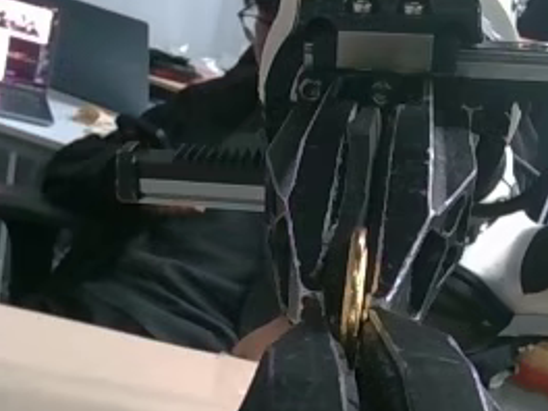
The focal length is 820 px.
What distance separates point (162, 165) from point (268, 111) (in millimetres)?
26

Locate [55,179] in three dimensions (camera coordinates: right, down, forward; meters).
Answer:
(-0.285, -0.032, 1.070)

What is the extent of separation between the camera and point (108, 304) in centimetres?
97.9

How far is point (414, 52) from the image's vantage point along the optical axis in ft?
0.562

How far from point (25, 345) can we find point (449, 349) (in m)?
0.517

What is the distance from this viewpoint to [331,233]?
0.128 m

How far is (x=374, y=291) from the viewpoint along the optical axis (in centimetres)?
11.2

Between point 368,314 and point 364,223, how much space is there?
0.127 ft

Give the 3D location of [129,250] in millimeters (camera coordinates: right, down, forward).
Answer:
(-181, 57, 1025)

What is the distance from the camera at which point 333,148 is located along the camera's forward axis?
0.500ft

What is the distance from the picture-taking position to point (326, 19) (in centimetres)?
17.4

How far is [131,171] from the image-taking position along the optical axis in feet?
0.601

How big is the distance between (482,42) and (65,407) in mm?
392

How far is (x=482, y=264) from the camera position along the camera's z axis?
1.152 feet

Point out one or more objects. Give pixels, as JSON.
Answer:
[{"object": "coin", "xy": [355, 275]}]
